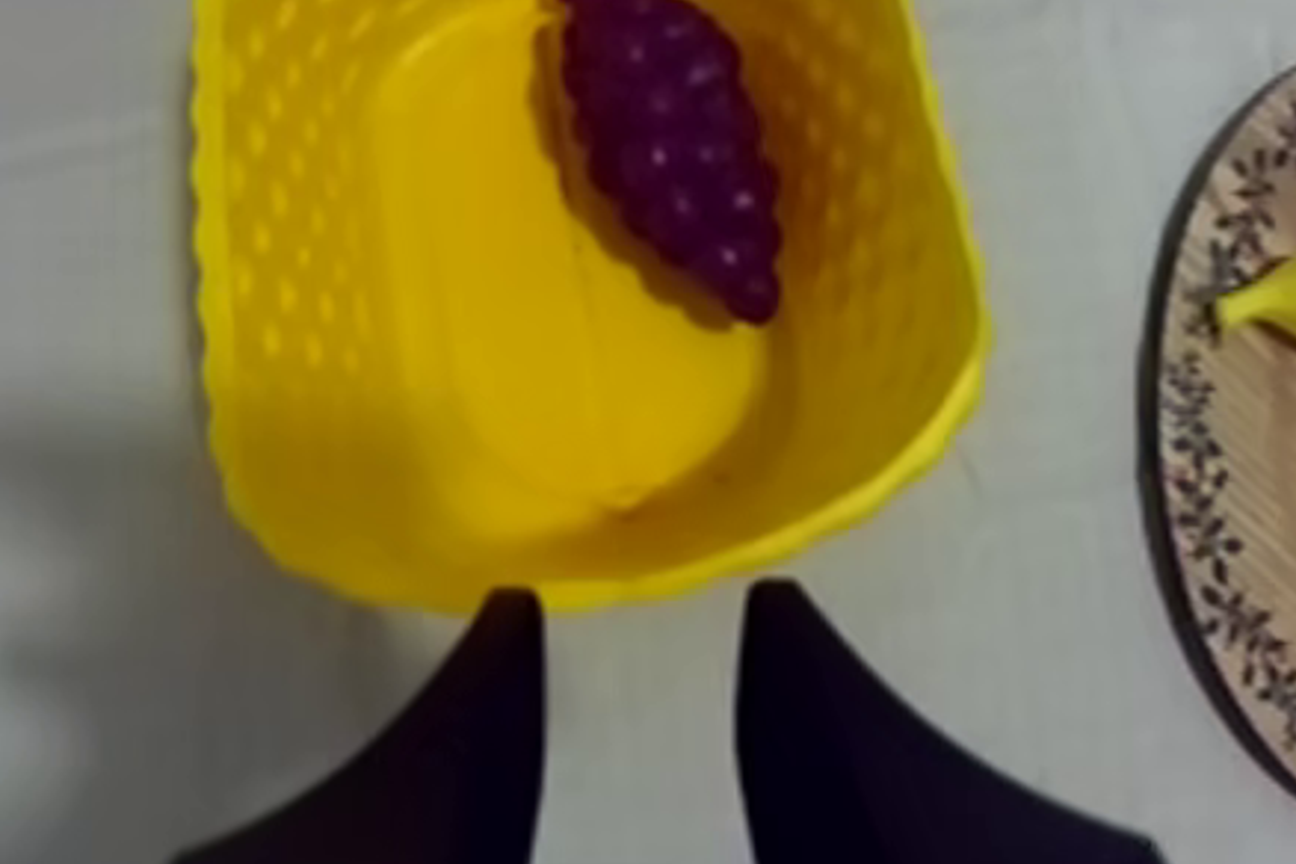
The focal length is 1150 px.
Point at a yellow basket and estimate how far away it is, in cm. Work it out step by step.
Position in the image: (276, 264)
Edge pixels: (192, 226), (961, 191)
Span in pixels = √((961 − 192)² + (226 − 191)²) = 770 px
True span ≈ 19.8 cm
Depth = focal length × true span / span in pixels = 1150 × 19.8 / 770 = 29.6 cm
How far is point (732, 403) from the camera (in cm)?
38.1
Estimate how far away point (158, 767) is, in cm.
37.0
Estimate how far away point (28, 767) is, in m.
0.372
